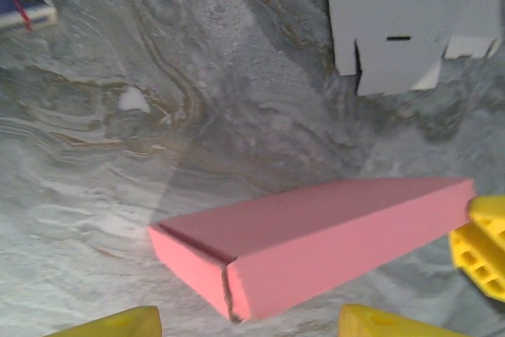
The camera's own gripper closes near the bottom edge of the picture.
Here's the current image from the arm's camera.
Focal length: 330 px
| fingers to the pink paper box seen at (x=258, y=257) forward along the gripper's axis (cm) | 4 |
